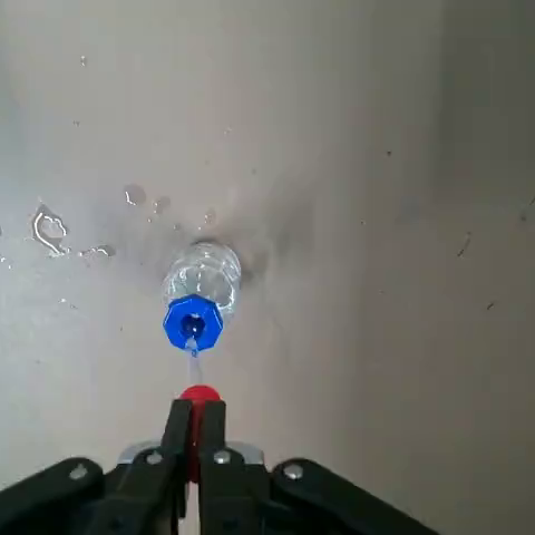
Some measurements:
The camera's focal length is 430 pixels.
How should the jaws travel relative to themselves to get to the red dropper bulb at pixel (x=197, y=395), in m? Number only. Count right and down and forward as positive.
(-0.001, -0.009, 0.001)
